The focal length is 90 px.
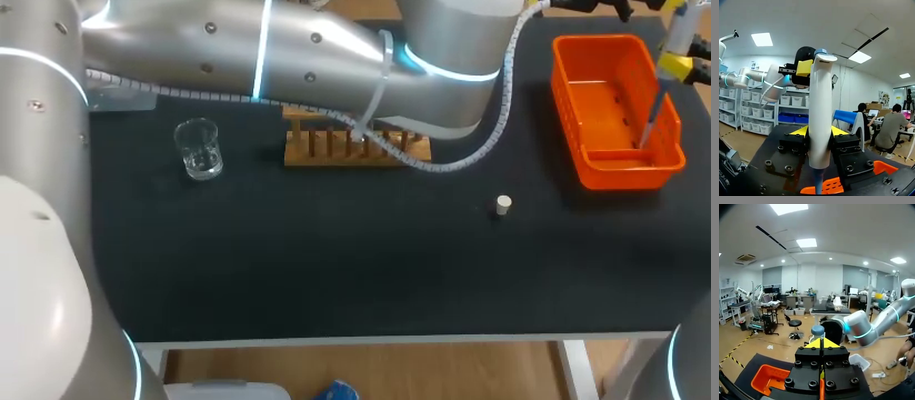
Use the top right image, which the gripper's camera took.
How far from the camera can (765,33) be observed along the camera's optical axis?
137.5cm

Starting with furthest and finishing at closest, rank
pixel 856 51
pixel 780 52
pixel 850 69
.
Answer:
pixel 850 69
pixel 780 52
pixel 856 51

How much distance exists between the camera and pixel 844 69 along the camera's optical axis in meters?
3.19

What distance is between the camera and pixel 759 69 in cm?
240.9

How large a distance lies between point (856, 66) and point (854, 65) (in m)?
0.12

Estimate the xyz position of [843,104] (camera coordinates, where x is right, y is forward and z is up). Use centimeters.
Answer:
(98.0, 306.2, -25.0)

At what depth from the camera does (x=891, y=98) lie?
4.07 m

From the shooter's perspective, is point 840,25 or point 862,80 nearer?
point 840,25

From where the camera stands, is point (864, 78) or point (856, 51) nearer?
point (856, 51)

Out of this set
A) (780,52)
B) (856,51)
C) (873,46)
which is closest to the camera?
(873,46)

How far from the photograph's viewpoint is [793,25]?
1.31 m

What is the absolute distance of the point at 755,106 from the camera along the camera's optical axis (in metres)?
2.23

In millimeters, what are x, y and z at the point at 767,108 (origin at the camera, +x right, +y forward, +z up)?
(-1502, 2267, -332)

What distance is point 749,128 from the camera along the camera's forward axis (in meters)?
1.76

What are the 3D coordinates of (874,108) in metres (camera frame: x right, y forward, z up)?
(2.452, 3.092, -0.484)

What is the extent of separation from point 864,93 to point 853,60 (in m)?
1.55

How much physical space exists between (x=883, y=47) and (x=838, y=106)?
246.8 cm

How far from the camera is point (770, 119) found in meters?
2.00

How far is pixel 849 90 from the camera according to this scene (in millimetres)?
3171

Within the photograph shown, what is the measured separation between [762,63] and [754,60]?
409mm

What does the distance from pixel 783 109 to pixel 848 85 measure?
2.50 meters

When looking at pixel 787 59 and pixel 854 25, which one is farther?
pixel 787 59

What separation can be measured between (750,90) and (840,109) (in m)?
3.15
